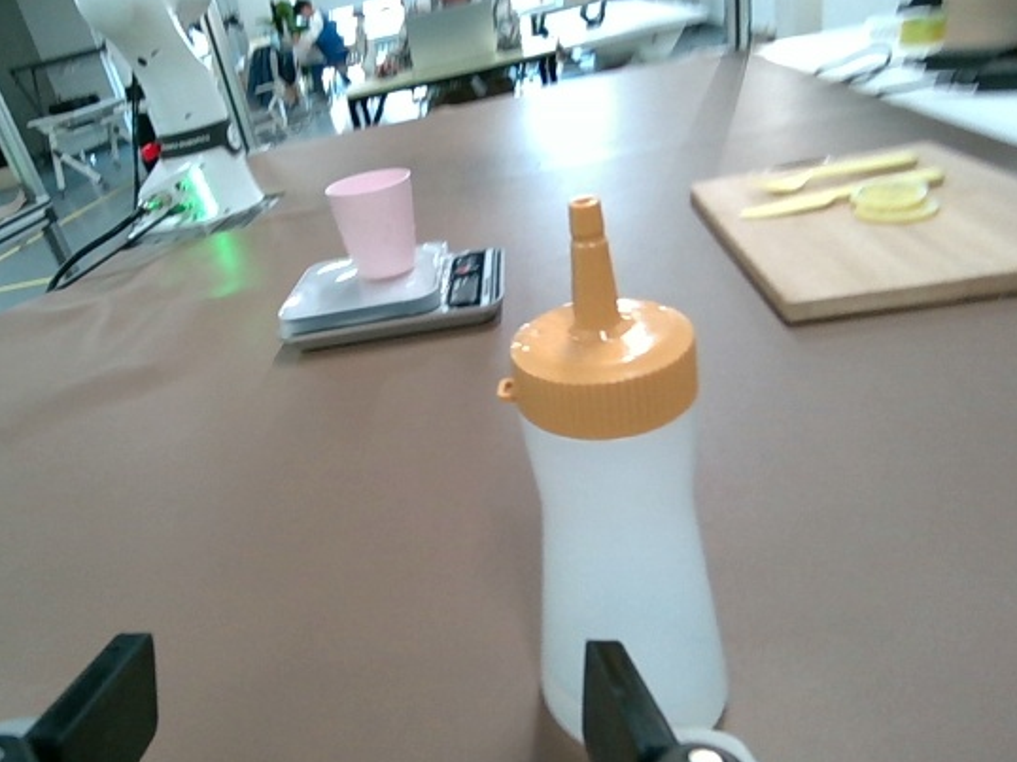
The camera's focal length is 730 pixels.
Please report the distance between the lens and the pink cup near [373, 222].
Roughly 628mm

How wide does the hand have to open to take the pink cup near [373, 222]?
Roughly 65mm

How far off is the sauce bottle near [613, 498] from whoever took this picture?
Roughly 212mm

